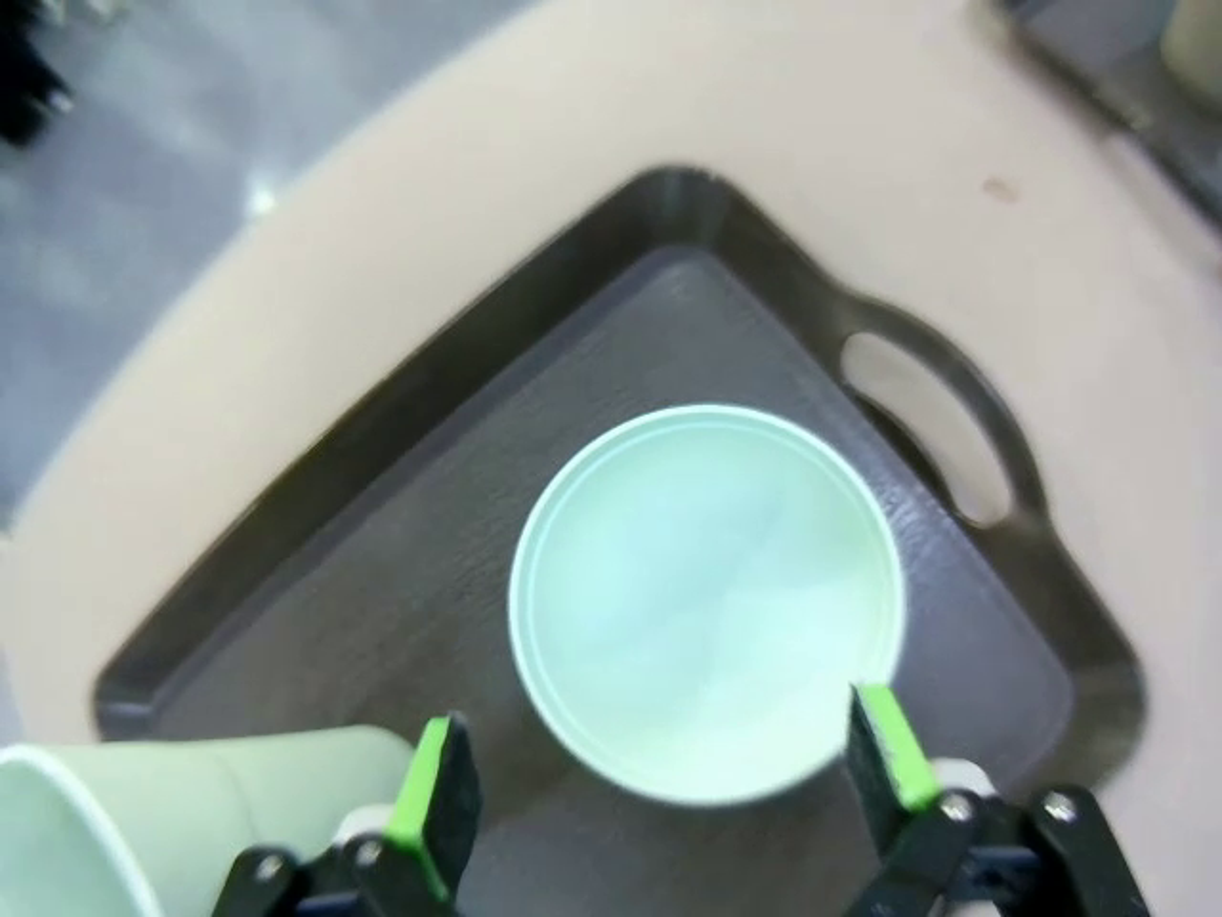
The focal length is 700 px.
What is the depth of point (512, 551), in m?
0.263
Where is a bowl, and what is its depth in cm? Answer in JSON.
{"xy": [707, 604], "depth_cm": 23.0}
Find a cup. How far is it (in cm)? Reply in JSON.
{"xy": [113, 833], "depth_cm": 10.2}
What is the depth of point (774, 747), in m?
0.184
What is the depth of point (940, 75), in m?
0.263
